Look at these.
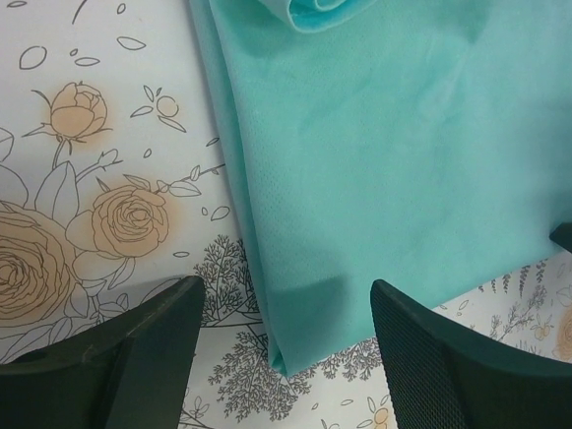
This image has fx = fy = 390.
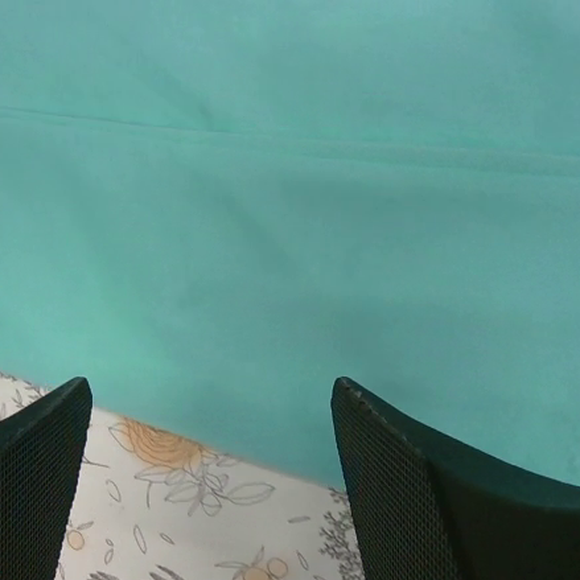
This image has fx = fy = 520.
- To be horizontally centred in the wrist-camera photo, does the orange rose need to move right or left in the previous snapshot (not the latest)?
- Right.
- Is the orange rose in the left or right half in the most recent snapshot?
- Left.
